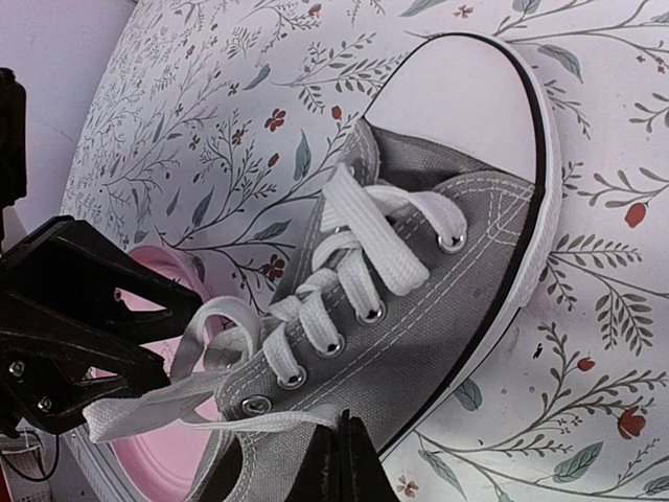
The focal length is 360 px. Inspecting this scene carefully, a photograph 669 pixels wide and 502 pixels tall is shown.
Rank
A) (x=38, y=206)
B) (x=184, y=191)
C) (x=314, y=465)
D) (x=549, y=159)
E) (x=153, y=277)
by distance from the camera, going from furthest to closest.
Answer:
(x=38, y=206) > (x=184, y=191) > (x=153, y=277) > (x=549, y=159) > (x=314, y=465)

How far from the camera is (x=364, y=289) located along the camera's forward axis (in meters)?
0.100

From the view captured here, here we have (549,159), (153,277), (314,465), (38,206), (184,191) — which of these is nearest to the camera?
(314,465)

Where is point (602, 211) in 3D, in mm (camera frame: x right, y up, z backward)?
(103, 14, -111)

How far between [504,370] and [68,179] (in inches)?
28.23

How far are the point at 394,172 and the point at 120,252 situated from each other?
11.7cm

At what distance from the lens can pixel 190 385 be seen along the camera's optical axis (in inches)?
3.93

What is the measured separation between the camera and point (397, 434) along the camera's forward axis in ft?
0.385

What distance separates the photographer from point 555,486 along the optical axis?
101 millimetres

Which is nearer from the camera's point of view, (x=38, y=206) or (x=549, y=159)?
(x=549, y=159)

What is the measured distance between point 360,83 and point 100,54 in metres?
0.733

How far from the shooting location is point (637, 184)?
0.103m

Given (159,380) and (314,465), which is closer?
(314,465)

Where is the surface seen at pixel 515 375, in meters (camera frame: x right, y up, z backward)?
(0.070, -0.049, -0.120)

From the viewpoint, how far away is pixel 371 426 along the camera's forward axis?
11.1cm

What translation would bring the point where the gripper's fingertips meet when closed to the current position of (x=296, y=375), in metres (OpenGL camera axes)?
(-0.014, 0.013, -0.012)

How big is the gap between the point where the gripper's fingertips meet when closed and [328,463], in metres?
0.025

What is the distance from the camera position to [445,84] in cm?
10.9

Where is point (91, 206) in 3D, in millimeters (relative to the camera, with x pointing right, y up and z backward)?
(-334, 58, -406)

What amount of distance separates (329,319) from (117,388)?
8.7cm

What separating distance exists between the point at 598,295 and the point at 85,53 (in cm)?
88.2

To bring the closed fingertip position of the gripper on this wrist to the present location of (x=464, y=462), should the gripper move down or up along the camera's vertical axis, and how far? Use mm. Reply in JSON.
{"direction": "down", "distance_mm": 37}

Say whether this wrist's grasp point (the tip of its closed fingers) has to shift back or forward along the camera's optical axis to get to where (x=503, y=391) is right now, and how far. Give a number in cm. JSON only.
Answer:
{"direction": "forward", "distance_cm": 2.9}

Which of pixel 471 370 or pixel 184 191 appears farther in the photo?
pixel 184 191

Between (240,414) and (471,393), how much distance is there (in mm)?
89

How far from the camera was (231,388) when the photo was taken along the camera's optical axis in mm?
101

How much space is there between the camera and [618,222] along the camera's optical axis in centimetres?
10.7
